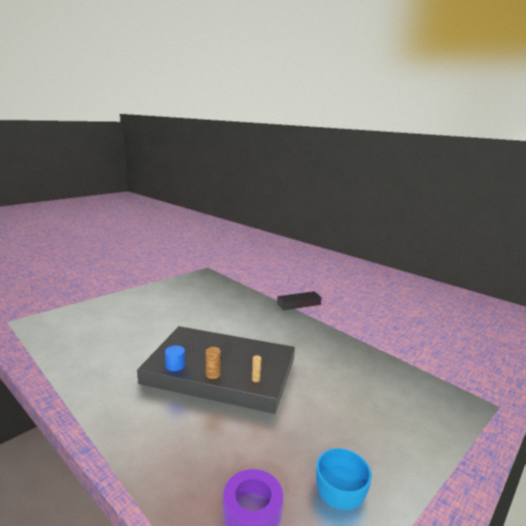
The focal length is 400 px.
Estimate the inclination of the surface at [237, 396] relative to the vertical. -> Around 0 deg.
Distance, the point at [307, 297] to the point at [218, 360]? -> Around 29.3cm.
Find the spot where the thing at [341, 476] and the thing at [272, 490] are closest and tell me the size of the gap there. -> Around 3.6cm.
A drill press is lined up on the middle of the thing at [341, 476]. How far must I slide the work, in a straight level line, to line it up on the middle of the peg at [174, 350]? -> Around 24.5cm.
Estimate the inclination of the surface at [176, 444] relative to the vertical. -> Around 90 deg.
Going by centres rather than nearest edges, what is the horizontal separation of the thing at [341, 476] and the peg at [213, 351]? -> Around 19.7cm.
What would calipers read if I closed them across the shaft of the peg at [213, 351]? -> Around 1.8cm.
